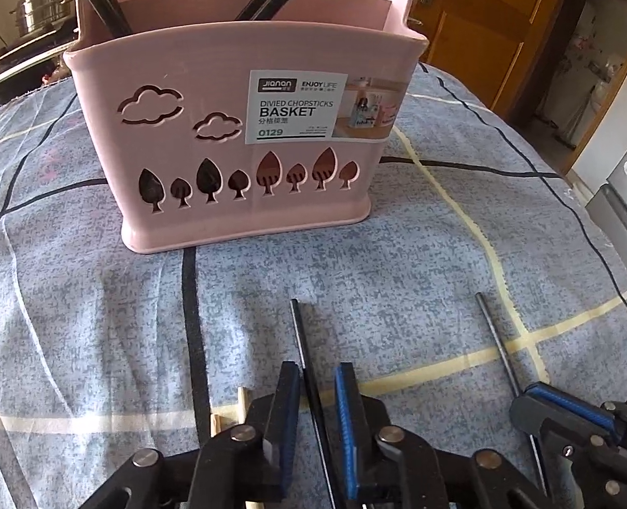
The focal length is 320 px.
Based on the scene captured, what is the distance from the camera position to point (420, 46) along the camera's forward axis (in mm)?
108

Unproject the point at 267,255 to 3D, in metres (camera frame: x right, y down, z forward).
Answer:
(-0.023, 0.001, 0.158)

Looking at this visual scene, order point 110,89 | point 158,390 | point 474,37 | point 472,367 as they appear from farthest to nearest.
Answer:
1. point 474,37
2. point 472,367
3. point 158,390
4. point 110,89

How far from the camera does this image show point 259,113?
11.9cm

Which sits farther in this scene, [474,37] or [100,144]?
[474,37]

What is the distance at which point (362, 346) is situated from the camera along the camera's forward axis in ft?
0.445

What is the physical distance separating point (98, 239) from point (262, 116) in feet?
0.381

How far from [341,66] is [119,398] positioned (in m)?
0.160

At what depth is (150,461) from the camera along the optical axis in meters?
0.060

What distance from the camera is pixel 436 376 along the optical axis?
0.428 feet

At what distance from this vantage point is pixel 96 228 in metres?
0.158

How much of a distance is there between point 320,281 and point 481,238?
0.375 ft

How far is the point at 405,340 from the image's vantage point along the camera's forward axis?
13.9 centimetres

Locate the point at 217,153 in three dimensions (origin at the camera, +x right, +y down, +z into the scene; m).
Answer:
(-0.041, -0.044, 0.130)

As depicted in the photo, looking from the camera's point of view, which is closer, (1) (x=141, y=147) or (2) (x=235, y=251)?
(1) (x=141, y=147)

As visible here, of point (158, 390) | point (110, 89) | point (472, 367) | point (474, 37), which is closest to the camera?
point (110, 89)

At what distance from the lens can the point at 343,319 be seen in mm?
143

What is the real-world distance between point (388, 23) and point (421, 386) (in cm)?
17.9

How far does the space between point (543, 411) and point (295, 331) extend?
0.398ft

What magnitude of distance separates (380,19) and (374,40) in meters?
0.049

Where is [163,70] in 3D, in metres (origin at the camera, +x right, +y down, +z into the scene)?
(-0.053, -0.067, 0.091)

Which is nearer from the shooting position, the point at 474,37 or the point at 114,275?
the point at 114,275

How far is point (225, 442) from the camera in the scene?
7.0cm
